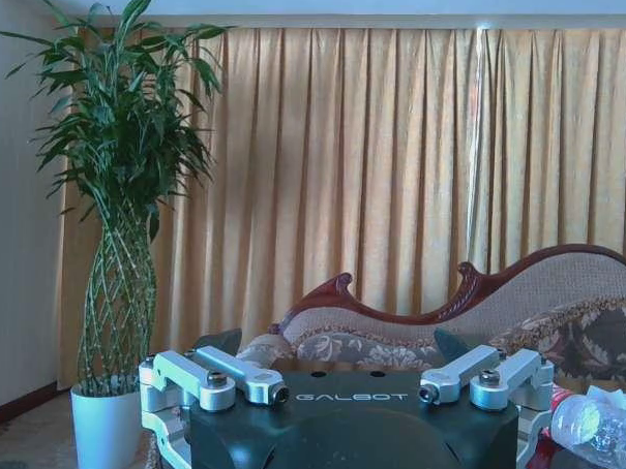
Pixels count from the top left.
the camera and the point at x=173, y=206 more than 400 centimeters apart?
no
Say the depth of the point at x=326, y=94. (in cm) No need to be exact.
roughly 249 centimeters
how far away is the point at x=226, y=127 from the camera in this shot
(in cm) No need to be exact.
roughly 254 centimeters
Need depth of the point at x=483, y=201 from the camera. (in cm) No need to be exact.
roughly 237 centimeters
